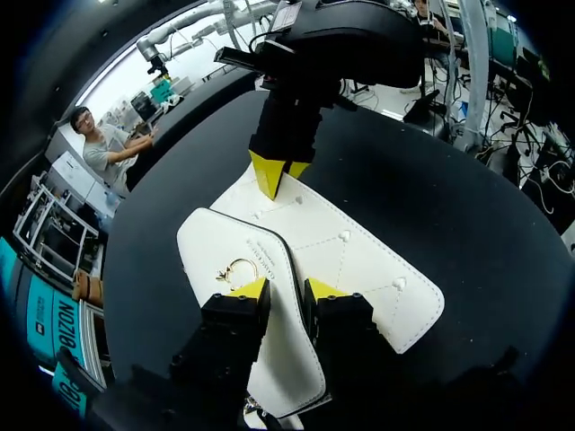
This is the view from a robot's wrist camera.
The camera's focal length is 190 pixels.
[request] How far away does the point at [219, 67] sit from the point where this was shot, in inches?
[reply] About 132.7 inches
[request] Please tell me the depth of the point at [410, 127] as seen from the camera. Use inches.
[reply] About 8.1 inches
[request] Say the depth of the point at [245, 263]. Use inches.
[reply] About 5.3 inches
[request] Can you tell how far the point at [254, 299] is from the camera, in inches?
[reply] About 3.5 inches
